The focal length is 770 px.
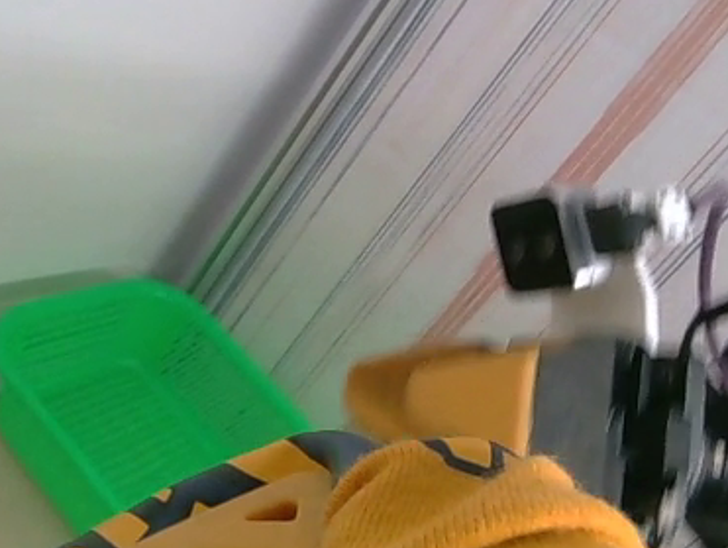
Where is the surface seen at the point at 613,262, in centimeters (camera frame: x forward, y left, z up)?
(29.8, -9.6, 0.5)

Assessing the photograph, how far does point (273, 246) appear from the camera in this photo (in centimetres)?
88.1

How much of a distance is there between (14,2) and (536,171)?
0.47 meters

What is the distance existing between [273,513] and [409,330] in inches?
28.87

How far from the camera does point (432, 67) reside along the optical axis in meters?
0.77

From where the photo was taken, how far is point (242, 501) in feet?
0.27

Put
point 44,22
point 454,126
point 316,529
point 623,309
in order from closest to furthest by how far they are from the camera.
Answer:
point 316,529, point 623,309, point 44,22, point 454,126

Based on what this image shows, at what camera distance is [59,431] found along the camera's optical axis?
2.011ft

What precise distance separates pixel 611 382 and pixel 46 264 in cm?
68.2

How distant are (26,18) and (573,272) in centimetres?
45.9

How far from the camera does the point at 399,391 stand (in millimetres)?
271

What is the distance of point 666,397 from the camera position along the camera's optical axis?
0.874 feet

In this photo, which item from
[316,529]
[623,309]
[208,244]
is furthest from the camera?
[208,244]

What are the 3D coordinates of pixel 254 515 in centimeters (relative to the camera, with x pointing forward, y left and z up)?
(8.1, 1.1, -2.5)

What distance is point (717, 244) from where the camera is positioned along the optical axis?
26.20 inches

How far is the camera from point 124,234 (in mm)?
855

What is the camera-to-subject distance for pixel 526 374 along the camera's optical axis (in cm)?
23.6

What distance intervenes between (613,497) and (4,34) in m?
0.52

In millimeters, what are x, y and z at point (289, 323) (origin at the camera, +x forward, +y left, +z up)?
(882, 86, -55)

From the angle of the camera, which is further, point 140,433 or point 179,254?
point 179,254

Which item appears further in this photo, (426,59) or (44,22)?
(426,59)

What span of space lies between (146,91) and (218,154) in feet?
0.58

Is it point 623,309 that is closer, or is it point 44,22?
point 623,309
